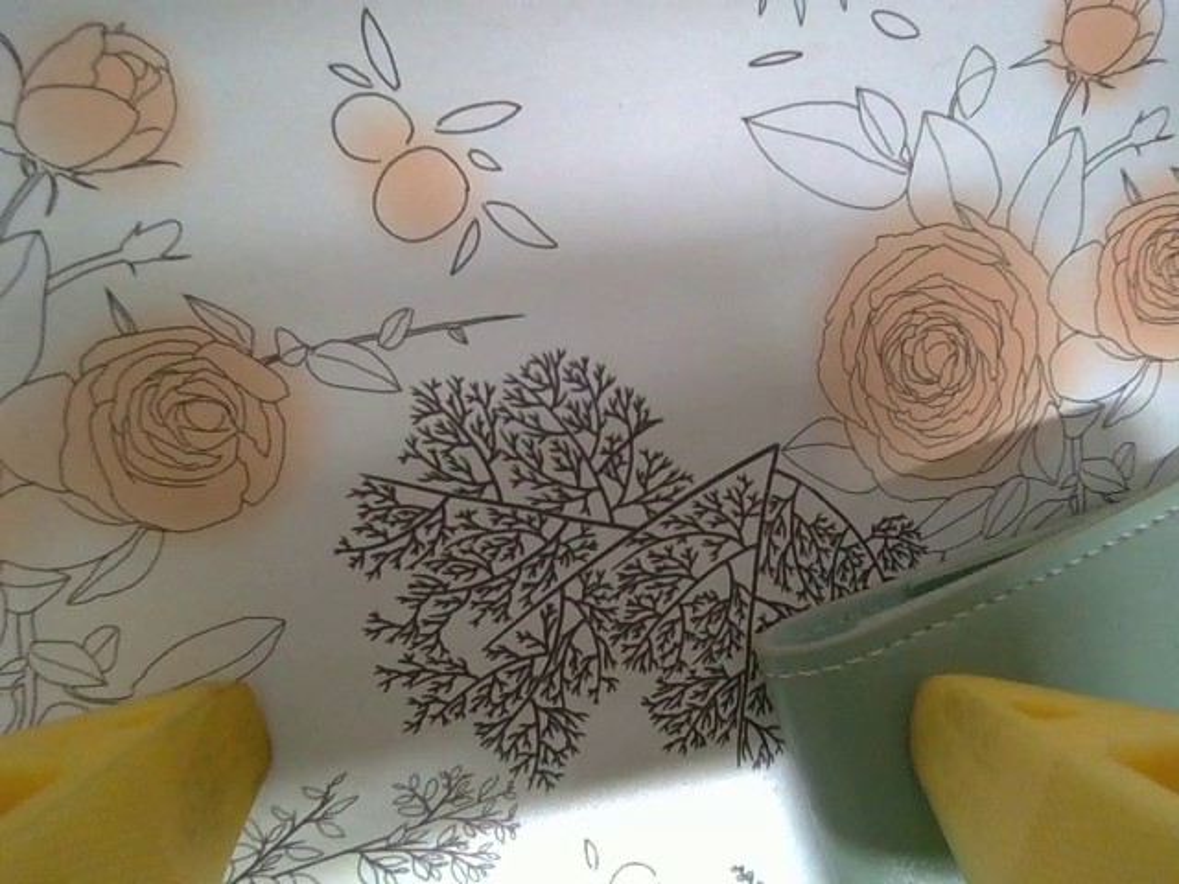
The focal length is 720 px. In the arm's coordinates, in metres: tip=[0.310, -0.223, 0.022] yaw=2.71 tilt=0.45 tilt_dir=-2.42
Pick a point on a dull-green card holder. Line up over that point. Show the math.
Dull-green card holder: at (1071, 608)
Where the gripper would land: (598, 682)
Error right in the picture ≈ 0.059 m
Error up in the picture ≈ 0.011 m
Picture right, in the arm's axes = (cos(yaw), sin(yaw)) = (cos(2.71), sin(2.71)) = (-0.908, 0.418)
Picture up, in the arm's axes = (-sin(yaw), cos(yaw)) = (-0.418, -0.908)
Move = error right × picture right + error up × picture up = 0.059 × (-0.908, 0.418) + 0.011 × (-0.418, -0.908) = (-0.058, 0.015) m
Target = tip + move = (0.310, -0.223) + (-0.058, 0.015) = (0.252, -0.208) m
Distance to move = √((-0.058)² + 0.015²) = 0.060 m
Lined up before moving (within 0.02 m)? 0.060 ≥ 0.02, so no
